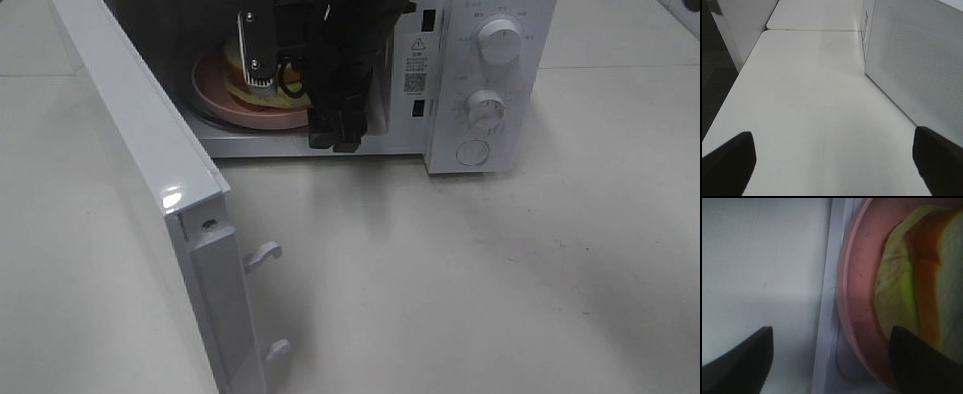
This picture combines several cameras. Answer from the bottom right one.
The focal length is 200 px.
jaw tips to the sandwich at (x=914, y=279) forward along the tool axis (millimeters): 61
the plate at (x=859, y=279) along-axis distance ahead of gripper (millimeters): 57
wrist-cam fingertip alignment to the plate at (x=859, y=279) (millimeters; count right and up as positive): (23, 19)
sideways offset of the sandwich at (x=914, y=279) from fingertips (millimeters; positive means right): 70
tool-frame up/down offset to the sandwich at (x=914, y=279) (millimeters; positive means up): 17
